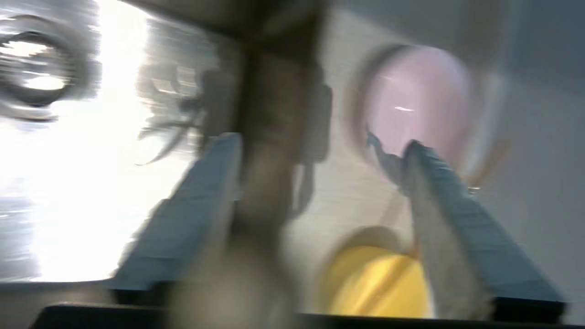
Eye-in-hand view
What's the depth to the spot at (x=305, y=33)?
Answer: 10.5 in.
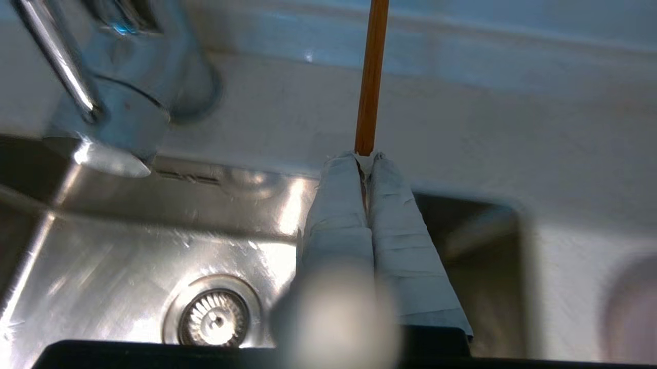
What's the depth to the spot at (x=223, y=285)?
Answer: 16.0 in.
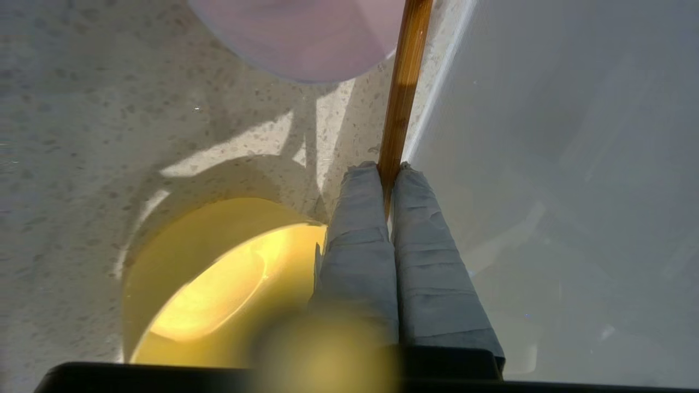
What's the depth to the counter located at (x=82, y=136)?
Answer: 5.0 in.
